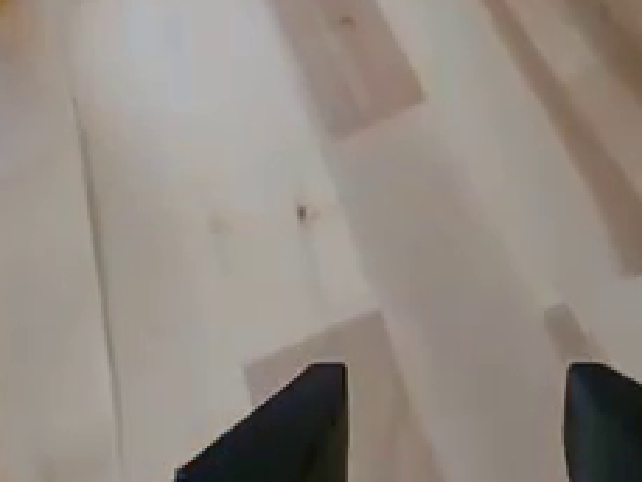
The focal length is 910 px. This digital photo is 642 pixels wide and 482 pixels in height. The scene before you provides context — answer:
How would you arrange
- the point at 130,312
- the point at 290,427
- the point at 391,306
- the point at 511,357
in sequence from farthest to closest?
the point at 130,312, the point at 391,306, the point at 511,357, the point at 290,427

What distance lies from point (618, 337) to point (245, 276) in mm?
123

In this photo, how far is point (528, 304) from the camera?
0.26 meters

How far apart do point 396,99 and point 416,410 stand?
12.3 centimetres

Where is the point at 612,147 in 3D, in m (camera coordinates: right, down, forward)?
(0.093, -0.030, 0.286)

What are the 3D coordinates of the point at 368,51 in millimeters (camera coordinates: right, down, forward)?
(19, -72, 349)

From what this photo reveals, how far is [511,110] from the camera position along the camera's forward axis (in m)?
0.31

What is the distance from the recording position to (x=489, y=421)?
9.73 inches

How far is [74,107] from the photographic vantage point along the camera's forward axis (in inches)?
15.31

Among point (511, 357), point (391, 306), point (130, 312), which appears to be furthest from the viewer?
point (130, 312)

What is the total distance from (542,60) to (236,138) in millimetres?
116

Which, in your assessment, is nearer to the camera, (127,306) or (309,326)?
(309,326)

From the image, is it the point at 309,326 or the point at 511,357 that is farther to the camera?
the point at 309,326

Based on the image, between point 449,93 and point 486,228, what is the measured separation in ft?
0.20

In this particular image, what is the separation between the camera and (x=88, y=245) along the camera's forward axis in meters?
0.34

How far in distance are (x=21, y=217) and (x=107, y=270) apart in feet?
0.18

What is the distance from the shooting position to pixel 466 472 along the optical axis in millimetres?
241

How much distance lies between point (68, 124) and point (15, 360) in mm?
111

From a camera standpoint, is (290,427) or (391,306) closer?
(290,427)

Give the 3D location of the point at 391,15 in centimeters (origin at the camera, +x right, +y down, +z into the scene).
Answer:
(2.8, -8.8, 35.6)

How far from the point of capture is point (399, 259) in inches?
11.35

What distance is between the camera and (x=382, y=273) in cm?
28.7

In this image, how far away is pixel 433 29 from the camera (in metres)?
0.34
